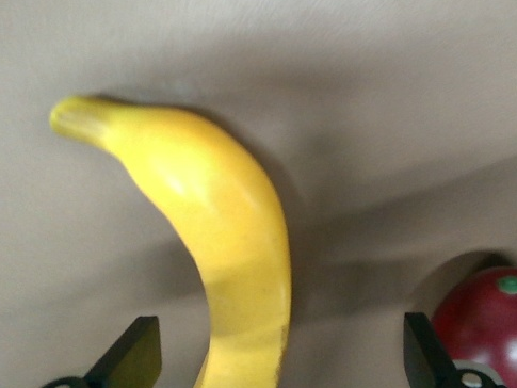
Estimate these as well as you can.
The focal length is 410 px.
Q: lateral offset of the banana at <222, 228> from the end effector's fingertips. For the banana at <222, 228>: 2.1 cm to the left.
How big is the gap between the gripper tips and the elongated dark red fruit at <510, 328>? Distance is 8.5 cm.
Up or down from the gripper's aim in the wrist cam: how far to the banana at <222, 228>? Estimate: 4.2 cm up.
